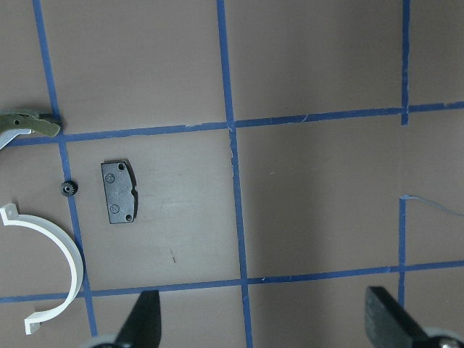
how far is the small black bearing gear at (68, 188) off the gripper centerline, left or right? 25.1 cm left.
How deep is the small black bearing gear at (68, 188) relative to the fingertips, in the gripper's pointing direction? Approx. 32.0 cm.
